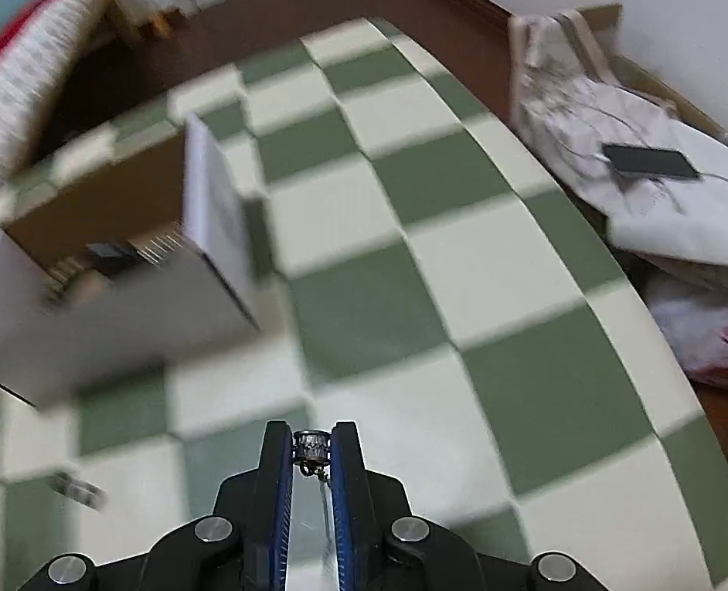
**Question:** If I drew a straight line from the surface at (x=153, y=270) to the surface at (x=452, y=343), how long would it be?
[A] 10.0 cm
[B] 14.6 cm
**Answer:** B

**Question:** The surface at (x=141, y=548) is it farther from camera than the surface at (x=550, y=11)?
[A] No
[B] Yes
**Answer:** A

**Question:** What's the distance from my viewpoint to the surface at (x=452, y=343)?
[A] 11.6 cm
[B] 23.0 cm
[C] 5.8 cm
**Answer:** B

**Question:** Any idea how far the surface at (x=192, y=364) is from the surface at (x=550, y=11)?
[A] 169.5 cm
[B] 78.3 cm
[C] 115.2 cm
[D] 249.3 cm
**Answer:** C

